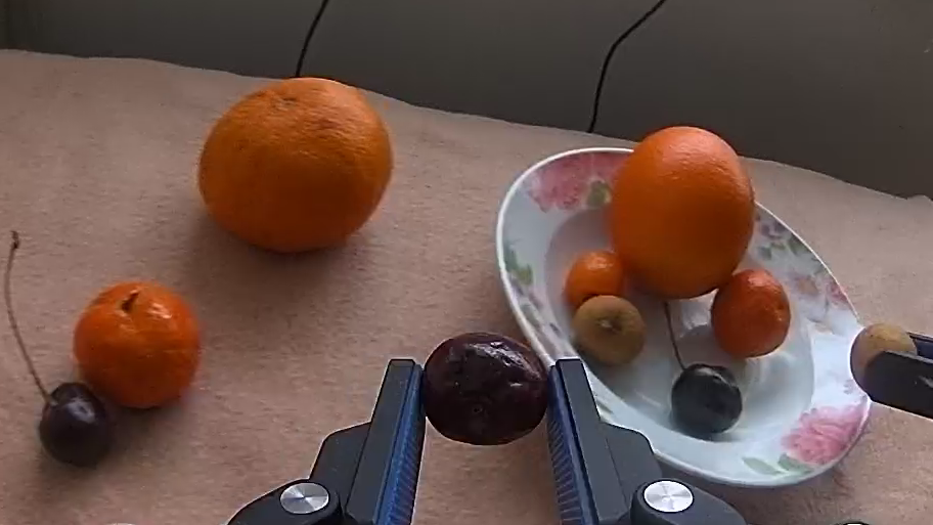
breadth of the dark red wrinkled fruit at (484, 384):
2.2 centimetres.
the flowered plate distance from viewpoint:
21.8 centimetres.
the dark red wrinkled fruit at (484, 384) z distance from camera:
10.8 centimetres.
